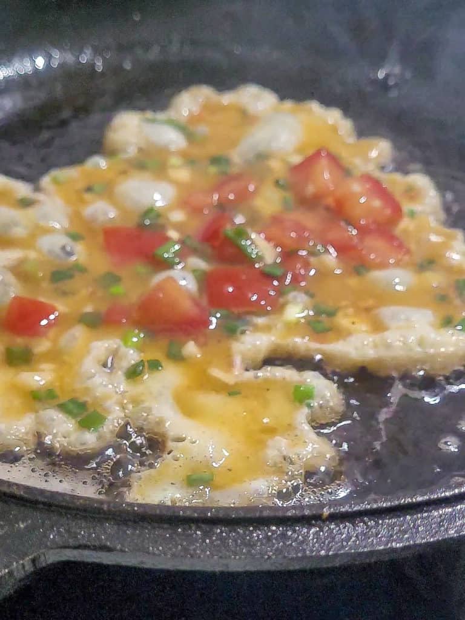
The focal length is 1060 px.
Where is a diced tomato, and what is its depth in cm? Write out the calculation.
Pixel: (172, 310)
Edges: (138, 303), (209, 318)
Size in the image = sqrt((209 - 138)^2 + (318 - 303)^2) = 73 px
True size ≈ 1.9 cm
Distance = focal length * true size / size in the image = 1060 * 1.9 / 73 = 27.6 cm
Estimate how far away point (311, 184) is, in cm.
31.5
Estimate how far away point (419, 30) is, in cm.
38.7
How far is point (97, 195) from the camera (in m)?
0.312
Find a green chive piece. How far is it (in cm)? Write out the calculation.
Pixel: (243, 242)
Edges: (225, 228), (261, 260)
Size in the image = sqrt((261 - 225)^2 + (260 - 228)^2) = 48 px
True size ≈ 1.3 cm
Distance = focal length * true size / size in the image = 1060 * 1.3 / 48 = 28.7 cm
